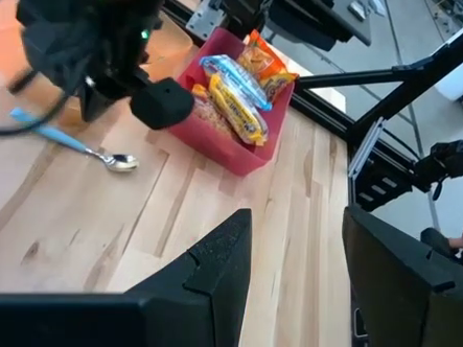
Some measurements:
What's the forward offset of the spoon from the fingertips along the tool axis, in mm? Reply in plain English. 325 mm ahead.
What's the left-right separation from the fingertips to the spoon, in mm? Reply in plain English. Close to 208 mm left.
